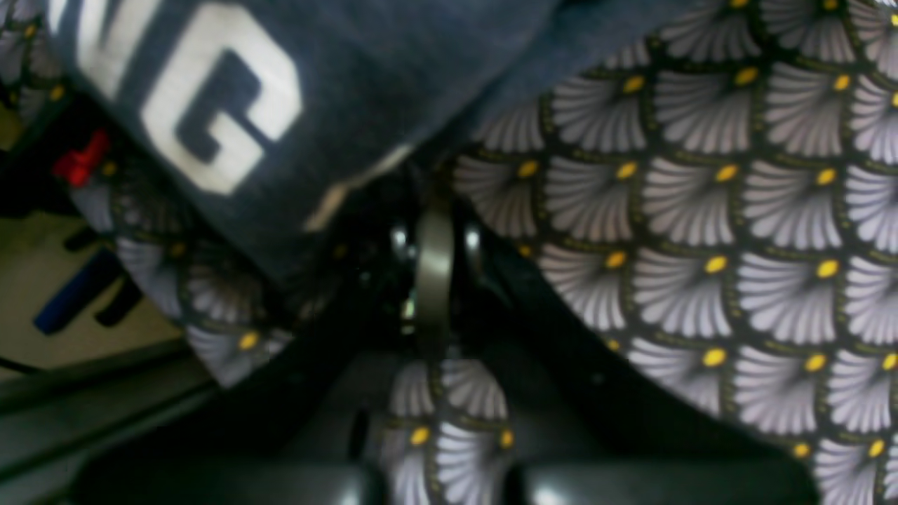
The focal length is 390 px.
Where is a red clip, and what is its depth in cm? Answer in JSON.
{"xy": [81, 158], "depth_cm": 12.1}
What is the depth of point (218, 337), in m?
0.119
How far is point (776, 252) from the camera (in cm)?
10.9
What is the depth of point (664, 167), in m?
0.112
